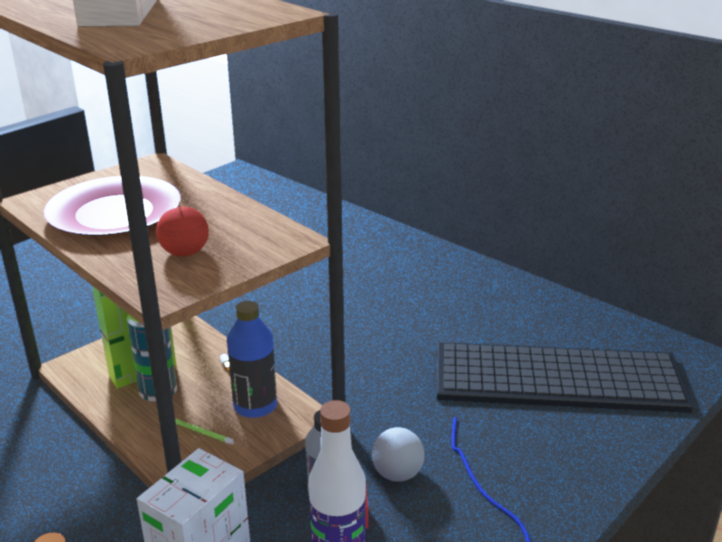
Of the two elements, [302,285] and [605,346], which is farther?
[302,285]

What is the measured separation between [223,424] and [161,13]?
547 mm

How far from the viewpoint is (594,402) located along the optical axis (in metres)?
1.219

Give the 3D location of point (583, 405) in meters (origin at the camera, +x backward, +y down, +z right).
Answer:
(-1.223, 0.190, 0.315)

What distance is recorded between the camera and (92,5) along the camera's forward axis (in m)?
0.860

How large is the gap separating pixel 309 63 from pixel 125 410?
843 mm

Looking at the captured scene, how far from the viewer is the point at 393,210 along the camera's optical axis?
1.733 metres

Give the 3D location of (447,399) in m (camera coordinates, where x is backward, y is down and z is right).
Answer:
(-1.239, 0.185, 0.124)

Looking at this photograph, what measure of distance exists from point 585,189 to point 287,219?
557mm

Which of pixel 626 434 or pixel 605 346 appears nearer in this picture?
pixel 626 434

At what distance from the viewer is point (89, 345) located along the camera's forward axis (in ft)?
4.390

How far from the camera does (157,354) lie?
35.85 inches

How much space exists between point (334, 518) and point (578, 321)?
2.200 ft

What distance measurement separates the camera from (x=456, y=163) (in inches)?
62.00

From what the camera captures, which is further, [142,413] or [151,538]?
[142,413]

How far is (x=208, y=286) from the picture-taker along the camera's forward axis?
960 mm

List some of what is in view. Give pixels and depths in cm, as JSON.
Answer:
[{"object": "ball", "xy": [398, 454], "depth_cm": 106.3}, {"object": "pencil", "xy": [205, 432], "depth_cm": 115.2}]

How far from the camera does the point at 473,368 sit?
1.281 m
